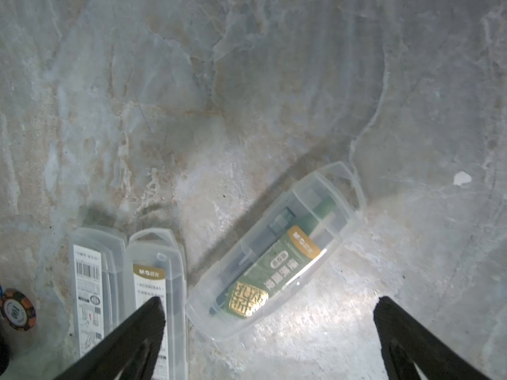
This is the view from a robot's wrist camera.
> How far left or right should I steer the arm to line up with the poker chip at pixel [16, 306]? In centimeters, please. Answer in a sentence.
The lateral shift required before the jaws line up with the poker chip at pixel [16, 306] is 24.1 cm to the left.
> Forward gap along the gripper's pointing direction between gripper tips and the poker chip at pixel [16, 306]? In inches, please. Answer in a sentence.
Looking down the gripper's axis, the fingertips are behind the poker chip at pixel [16, 306] by 2.8 in.
